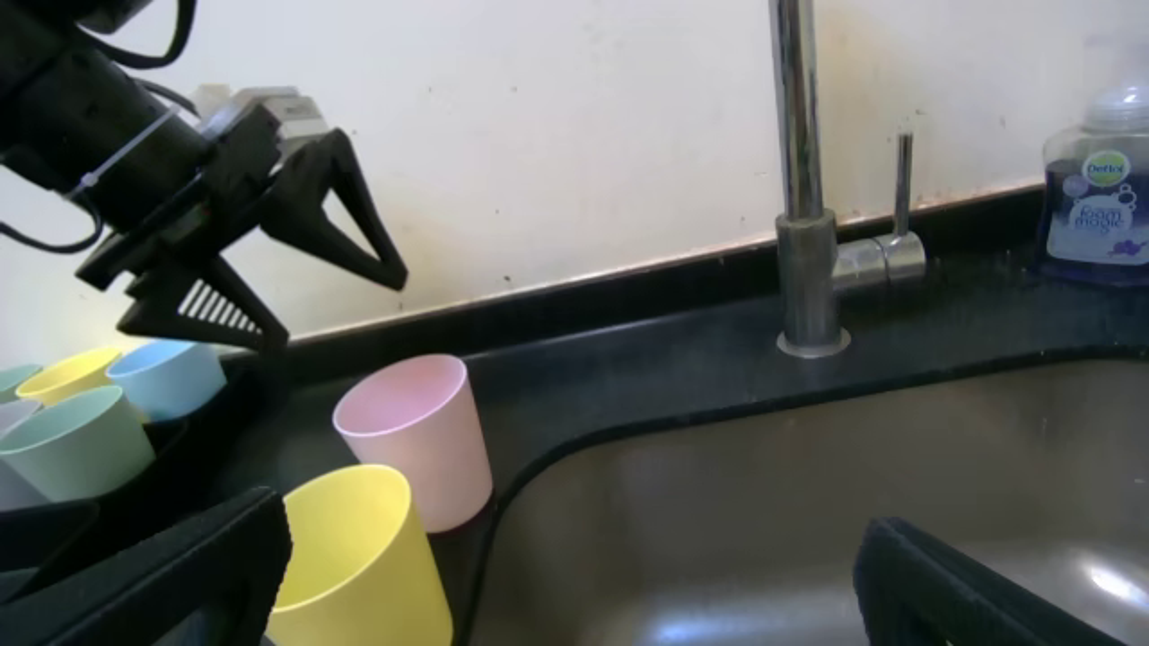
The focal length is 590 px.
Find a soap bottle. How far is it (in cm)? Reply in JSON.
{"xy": [1096, 218], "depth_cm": 38.4}
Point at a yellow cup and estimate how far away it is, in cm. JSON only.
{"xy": [361, 589], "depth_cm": 21.1}
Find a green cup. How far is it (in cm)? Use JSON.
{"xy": [78, 449], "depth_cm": 38.3}
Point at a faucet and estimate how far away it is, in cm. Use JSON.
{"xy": [823, 270], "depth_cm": 37.7}
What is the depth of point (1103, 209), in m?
0.379
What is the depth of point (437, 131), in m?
0.447
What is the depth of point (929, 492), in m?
0.389
